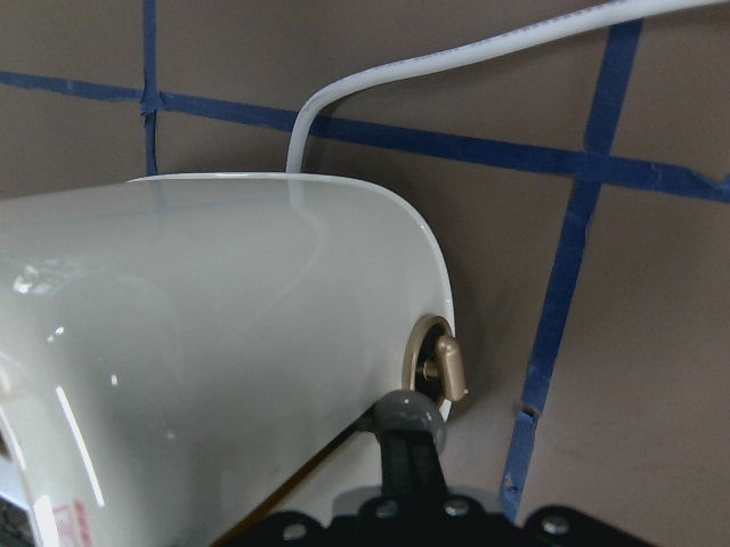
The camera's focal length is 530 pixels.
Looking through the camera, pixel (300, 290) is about 15.4 cm away.
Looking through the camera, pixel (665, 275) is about 19.0 cm away.
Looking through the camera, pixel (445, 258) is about 23.2 cm away.
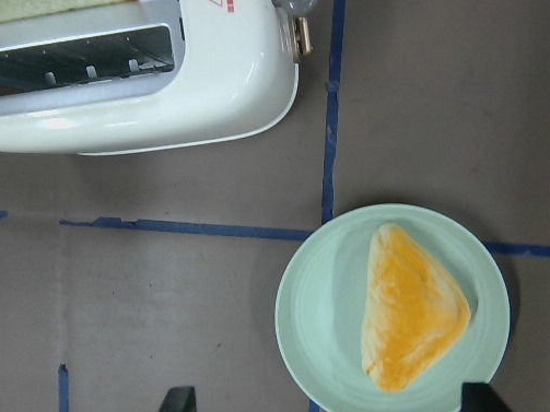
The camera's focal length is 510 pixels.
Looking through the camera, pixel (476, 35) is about 42.1 cm away.
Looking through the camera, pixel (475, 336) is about 43.4 cm away.
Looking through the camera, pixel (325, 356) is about 45.2 cm away.
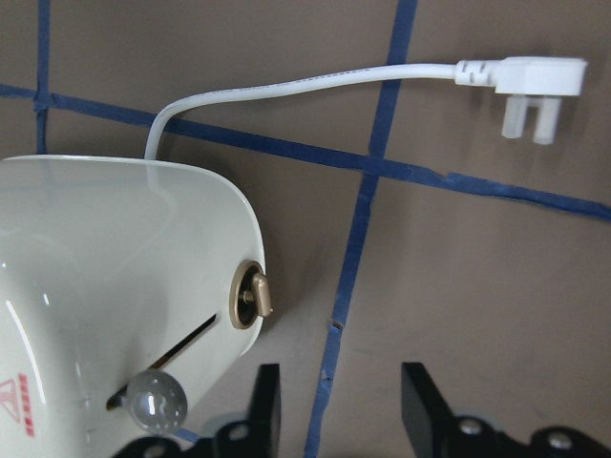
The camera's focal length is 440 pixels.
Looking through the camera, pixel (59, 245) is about 15.8 cm away.
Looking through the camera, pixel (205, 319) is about 20.9 cm away.
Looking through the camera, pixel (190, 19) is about 27.0 cm away.
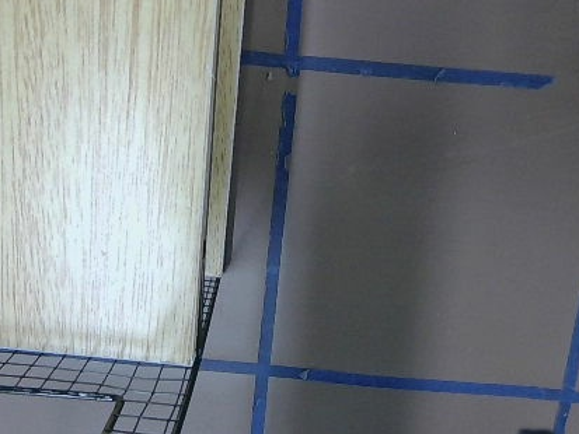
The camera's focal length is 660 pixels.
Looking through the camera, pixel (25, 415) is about 54.3 cm away.
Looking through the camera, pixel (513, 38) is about 45.6 cm away.
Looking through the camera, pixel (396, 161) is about 48.3 cm away.
